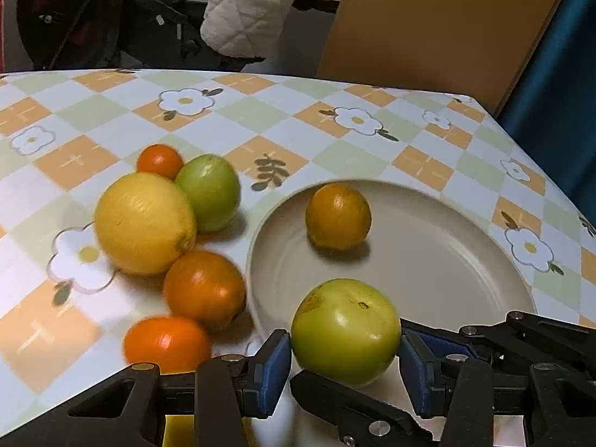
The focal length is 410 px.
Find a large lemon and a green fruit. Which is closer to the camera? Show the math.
Large lemon: at (145, 221), depth ≈ 19.1 cm
Green fruit: at (208, 181), depth ≈ 23.4 cm
Depths: 19.1 < 23.4
Answer: large lemon
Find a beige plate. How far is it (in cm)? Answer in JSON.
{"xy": [444, 275], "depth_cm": 28.9}
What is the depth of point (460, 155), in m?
0.44
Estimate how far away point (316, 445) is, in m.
0.19
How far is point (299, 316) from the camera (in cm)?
15.8
